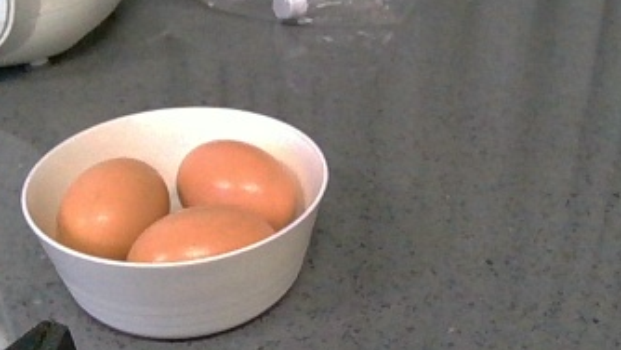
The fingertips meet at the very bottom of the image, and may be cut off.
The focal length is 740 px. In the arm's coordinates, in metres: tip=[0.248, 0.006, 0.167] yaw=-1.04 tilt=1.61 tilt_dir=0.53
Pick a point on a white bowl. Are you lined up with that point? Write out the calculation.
White bowl: pixel (186, 298)
Where the gripper would land if lowered straight down: below the picture
Error right in the picture ≈ -0.051 m
Error up in the picture ≈ 0.126 m
Picture right, in the arm's axes = (cos(yaw), sin(yaw)) = (cos(-1.04), sin(-1.04)) = (0.506, -0.862)
Picture up, in the arm's axes = (-sin(yaw), cos(yaw)) = (0.862, 0.506)
Move = error right * picture right + error up * picture up = -0.051 * (0.506, -0.862) + 0.126 * (0.862, 0.506) = (0.083, 0.108) m
Goal = tip + move = (0.248, 0.006) + (0.083, 0.108) = (0.331, 0.114) m
Length of the move = sqrt(0.083^2 + 0.108^2) = 0.136 m
Lined up (within 0.02 m)? 0.136 >= 0.02, so no
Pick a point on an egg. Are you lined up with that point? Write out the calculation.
Egg: pixel (224, 172)
Where the gripper would land if lowered straight down: below the picture
Error right in the picture ≈ -0.044 m
Error up in the picture ≈ 0.194 m
Picture right, in the arm's axes = (cos(yaw), sin(yaw)) = (cos(-1.04), sin(-1.04)) = (0.506, -0.862)
Picture up, in the arm's axes = (-sin(yaw), cos(yaw)) = (0.862, 0.506)
Move = error right * picture right + error up * picture up = -0.044 * (0.506, -0.862) + 0.194 * (0.862, 0.506) = (0.145, 0.136) m
Goal = tip + move = (0.248, 0.006) + (0.145, 0.136) = (0.393, 0.142) m
Length of the move = sqrt(0.145^2 + 0.136^2) = 0.199 m
Lined up (within 0.02 m)? 0.199 >= 0.02, so no
